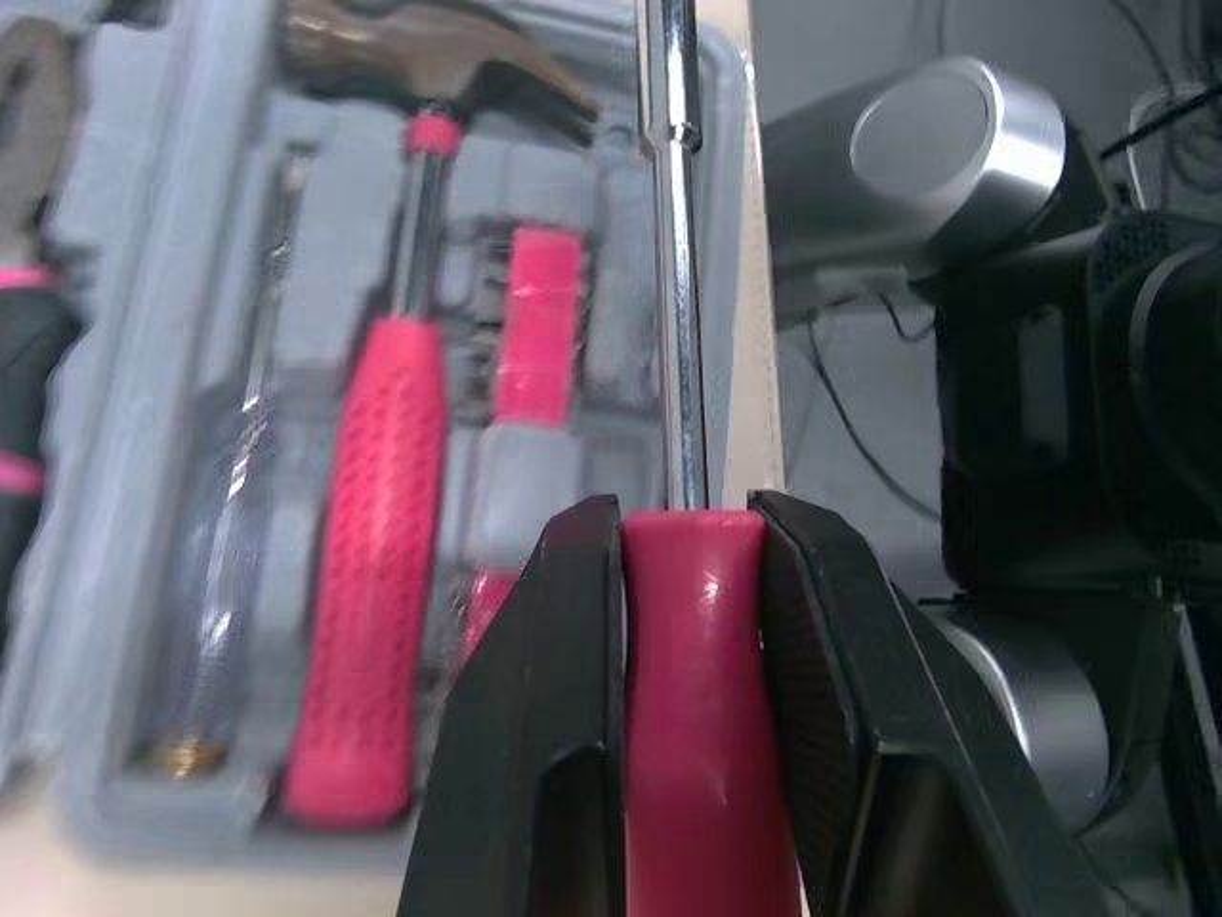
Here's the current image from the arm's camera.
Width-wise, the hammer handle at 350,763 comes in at 2.1 cm.
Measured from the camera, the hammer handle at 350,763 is 14.1 cm away.
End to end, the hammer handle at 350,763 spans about 10.0 cm.
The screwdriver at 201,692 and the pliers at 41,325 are 7.7 cm apart.
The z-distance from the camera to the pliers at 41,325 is 14.3 cm.
